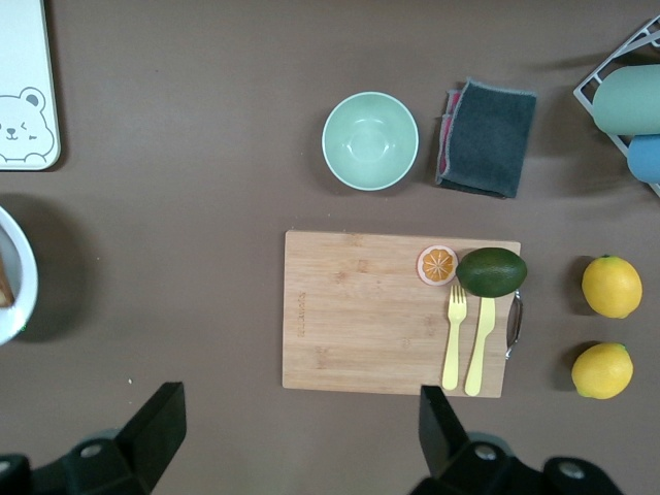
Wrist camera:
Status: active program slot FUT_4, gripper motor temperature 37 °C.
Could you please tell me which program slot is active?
The active program slot is FUT_4.
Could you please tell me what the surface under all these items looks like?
A plain grey-brown tabletop
For this image, is the cutting board at pixel column 397, row 308 less than 100 cm away from the camera? (yes/no)
Yes.
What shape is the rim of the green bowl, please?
Round
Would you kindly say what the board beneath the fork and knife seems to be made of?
Wood, possibly bamboo
